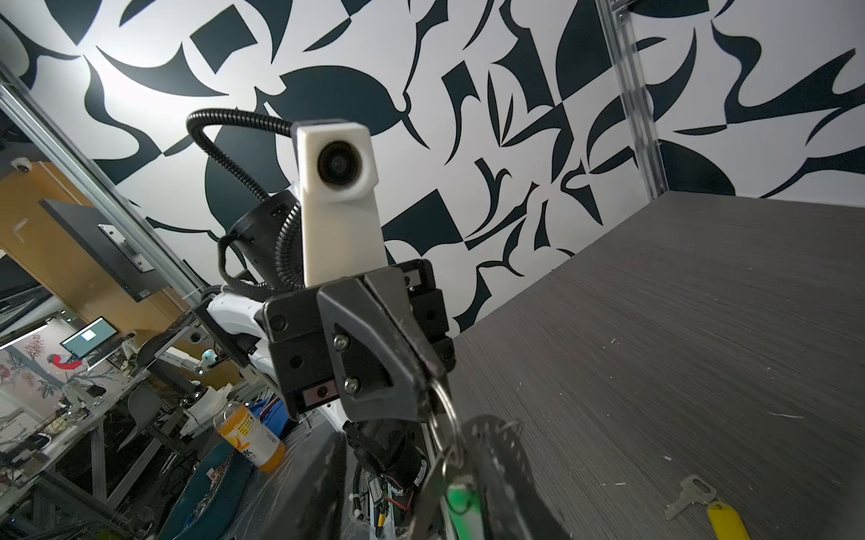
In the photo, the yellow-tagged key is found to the right of the gripper.
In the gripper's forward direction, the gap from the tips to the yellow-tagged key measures 8.9 centimeters.
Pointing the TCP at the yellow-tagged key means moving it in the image down.
